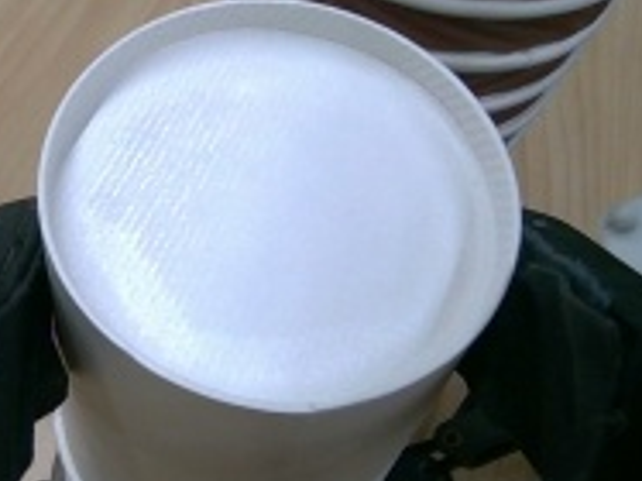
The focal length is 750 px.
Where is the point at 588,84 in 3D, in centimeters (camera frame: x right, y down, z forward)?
(13.1, -7.8, 40.4)

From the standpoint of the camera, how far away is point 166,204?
8.5 cm

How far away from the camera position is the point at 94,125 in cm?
8.7

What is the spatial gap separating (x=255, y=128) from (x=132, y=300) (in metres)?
0.027

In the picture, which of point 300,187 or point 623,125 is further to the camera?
point 623,125

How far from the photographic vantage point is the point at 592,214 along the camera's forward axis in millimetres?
363

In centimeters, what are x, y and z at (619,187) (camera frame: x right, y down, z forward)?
(13.4, -2.4, 37.4)

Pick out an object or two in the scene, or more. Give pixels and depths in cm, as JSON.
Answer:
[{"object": "top white cup", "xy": [276, 259], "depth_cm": 8.6}]

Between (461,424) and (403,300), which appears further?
(461,424)

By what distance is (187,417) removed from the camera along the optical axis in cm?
7.9

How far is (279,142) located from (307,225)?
0.012 metres

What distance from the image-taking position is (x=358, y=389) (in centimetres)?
8.0

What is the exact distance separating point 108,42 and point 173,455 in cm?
31.4

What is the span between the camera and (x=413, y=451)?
0.218 m

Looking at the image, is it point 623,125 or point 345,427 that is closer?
point 345,427

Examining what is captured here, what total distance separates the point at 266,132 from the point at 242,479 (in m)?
0.042

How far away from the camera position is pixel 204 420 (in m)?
0.079

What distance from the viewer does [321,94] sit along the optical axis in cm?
9.7
